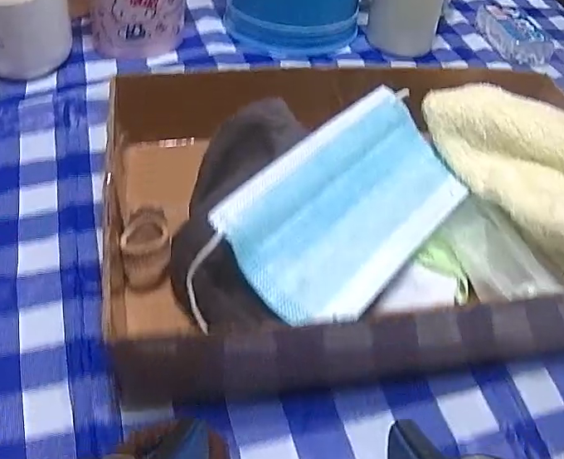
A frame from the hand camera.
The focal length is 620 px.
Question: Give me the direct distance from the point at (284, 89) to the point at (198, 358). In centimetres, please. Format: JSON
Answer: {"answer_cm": 22.4}

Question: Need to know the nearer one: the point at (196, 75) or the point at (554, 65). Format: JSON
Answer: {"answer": "point at (196, 75)"}

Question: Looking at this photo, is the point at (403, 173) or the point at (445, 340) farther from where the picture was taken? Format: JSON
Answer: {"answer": "point at (403, 173)"}

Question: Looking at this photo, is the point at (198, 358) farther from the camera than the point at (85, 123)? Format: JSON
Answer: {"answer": false}

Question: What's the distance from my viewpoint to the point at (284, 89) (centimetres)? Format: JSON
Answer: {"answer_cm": 43.0}

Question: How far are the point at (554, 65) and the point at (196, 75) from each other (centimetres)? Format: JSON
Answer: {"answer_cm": 41.0}

